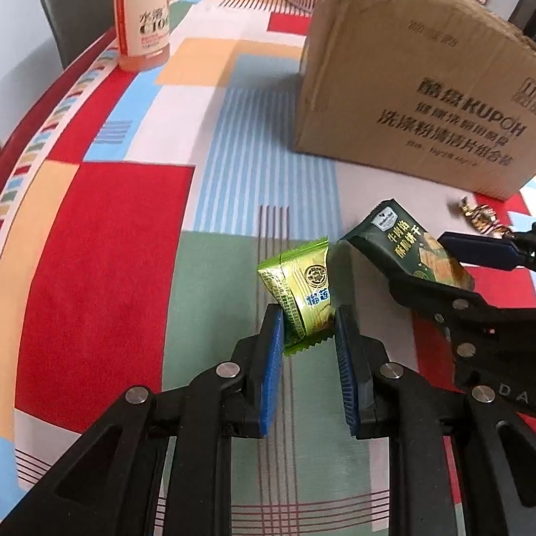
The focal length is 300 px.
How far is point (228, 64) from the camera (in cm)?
29.3
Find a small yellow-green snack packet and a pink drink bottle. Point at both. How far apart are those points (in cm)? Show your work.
Small yellow-green snack packet: pixel (305, 291), depth ≈ 11.9 cm
Pink drink bottle: pixel (142, 5), depth ≈ 19.8 cm
Difference in the image plane ≈ 29.6 cm
Depth difference = 19.8 - 11.9 = 7.9 cm
Straight-line distance = √(difference in the image plane² + depth difference²) = √(29.6² + 7.9²) = 30.6 cm
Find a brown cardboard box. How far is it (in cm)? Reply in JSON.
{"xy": [431, 99], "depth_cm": 18.1}
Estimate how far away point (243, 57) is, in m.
0.31
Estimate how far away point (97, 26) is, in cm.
42.4
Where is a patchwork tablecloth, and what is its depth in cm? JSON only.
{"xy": [115, 222], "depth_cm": 17.1}
